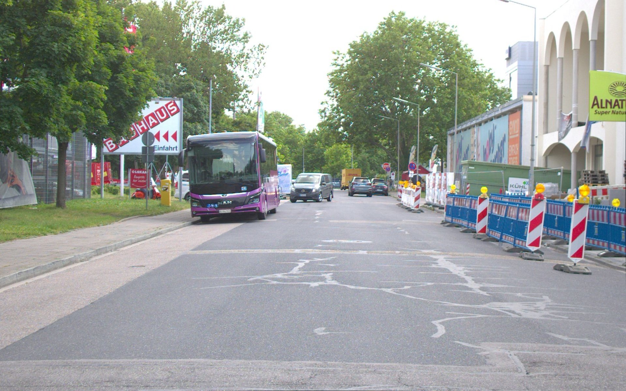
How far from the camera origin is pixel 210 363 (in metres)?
9.17

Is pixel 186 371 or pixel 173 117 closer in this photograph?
pixel 186 371

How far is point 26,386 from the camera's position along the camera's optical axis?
26.9 ft

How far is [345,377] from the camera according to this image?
8.72 meters

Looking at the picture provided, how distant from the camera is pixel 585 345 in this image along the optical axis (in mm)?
10679

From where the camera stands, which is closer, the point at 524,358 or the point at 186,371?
the point at 186,371

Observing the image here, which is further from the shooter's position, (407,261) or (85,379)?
(407,261)

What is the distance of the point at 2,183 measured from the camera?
3401cm

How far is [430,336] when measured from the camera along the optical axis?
35.8 ft

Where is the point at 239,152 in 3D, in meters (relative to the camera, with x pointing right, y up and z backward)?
(-2.60, 1.40, -40.68)

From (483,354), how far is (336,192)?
60875mm

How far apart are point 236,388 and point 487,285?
873cm

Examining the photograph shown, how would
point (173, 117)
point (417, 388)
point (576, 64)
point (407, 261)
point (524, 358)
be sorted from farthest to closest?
point (576, 64)
point (173, 117)
point (407, 261)
point (524, 358)
point (417, 388)

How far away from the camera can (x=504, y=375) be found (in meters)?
8.91

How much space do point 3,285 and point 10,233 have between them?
9.61 metres

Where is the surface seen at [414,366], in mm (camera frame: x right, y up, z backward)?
(857, -1434, -9243)

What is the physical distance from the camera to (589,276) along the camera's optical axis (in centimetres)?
1929

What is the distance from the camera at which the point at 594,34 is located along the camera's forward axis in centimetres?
6999

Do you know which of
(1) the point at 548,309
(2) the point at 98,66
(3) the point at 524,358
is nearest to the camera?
(3) the point at 524,358

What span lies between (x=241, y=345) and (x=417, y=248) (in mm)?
14277

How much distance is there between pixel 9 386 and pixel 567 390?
13.5 ft

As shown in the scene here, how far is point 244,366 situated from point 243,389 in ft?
3.13

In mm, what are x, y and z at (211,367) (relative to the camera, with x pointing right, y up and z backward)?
(-811, -1419, -9084)
